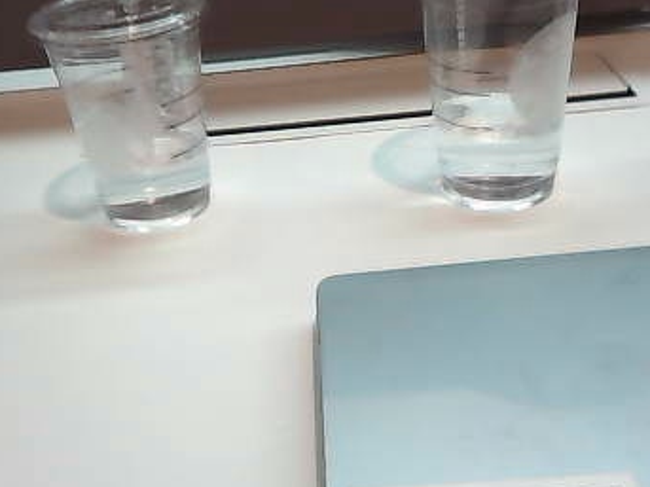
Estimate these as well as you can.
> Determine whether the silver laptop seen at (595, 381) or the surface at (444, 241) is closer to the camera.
the silver laptop seen at (595, 381)
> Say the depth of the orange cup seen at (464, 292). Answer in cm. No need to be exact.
The camera can't see the orange cup from here.
